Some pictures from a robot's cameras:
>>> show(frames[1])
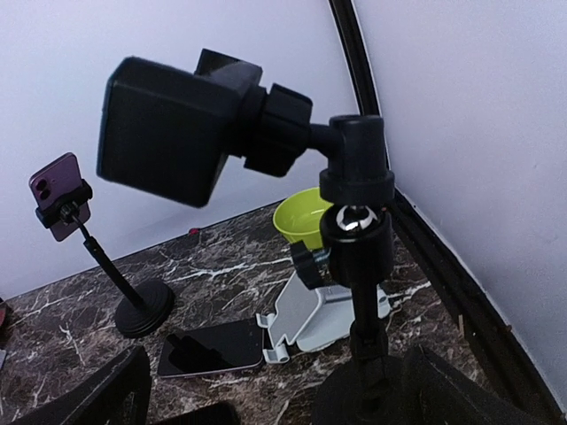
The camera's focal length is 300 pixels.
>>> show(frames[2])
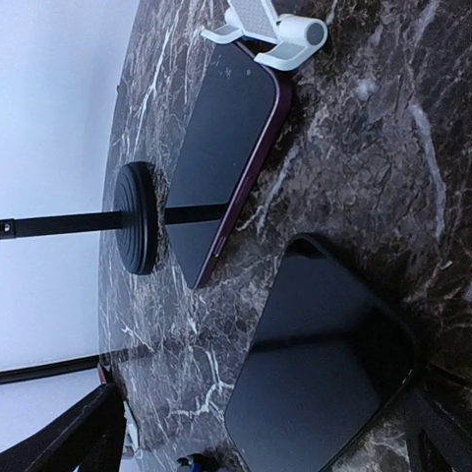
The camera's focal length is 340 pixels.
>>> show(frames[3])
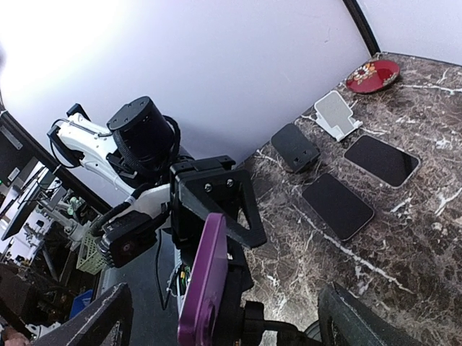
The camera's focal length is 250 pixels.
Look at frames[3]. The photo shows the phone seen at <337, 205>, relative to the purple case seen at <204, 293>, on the right.
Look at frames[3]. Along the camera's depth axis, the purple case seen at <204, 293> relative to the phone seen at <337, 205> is closer.
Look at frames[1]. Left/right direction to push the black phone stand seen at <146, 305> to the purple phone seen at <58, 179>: left.
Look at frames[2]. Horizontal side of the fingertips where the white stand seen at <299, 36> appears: right
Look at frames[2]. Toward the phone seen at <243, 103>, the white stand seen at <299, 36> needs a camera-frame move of 22 mm to the left, 13 mm down and 36 mm forward.
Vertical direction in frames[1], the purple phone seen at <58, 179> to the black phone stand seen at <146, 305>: down.
